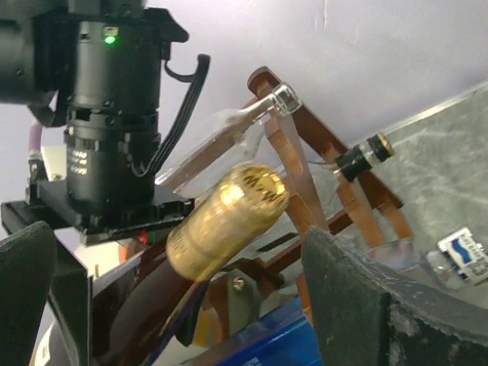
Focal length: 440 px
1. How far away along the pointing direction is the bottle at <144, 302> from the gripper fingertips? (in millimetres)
20mm
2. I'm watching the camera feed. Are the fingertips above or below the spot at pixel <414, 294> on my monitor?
above
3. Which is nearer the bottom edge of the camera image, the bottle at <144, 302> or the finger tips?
the bottle at <144, 302>
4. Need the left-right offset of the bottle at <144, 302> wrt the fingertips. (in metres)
0.022m left
